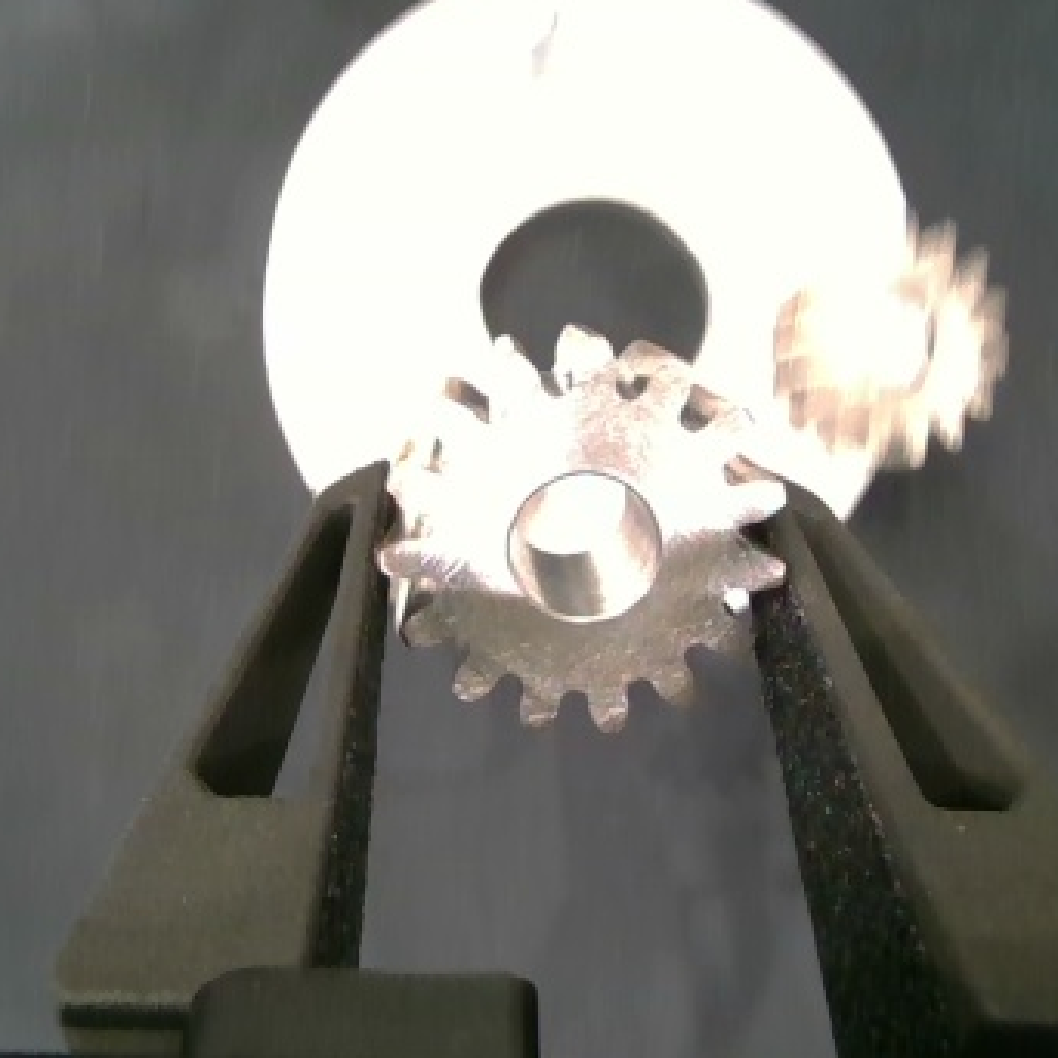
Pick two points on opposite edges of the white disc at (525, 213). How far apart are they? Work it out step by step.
Actual size ~ 13.3 cm
Edge pixels: (272, 252), (889, 158)
Size in pixels = sqrt((889 - 272)**2 + (252 - 158)**2) = 624 px
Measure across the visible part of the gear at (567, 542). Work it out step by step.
Actual size ~ 4.0 cm
Edge pixels: (459, 670), (699, 387)
Size in pixels = sqrt((699 - 459)**2 + (670 - 387)**2) = 371 px
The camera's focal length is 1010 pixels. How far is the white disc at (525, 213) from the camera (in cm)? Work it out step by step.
Distance = focal length * actual size / size in pixels = 1010 * 13.3 / 624 = 21.5 cm
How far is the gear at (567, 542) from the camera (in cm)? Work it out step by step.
Distance = focal length * actual size / size in pixels = 1010 * 4.0 / 371 = 10.9 cm
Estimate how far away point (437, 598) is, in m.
0.108
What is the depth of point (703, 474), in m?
0.104
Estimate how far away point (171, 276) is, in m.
0.210
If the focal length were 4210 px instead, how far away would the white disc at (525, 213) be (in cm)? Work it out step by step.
Distance = focal length * actual size / size in pixels = 4210 * 13.3 / 624 = 89.7 cm
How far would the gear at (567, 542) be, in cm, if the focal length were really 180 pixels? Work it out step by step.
Distance = focal length * actual size / size in pixels = 180 * 4.0 / 371 = 1.9 cm
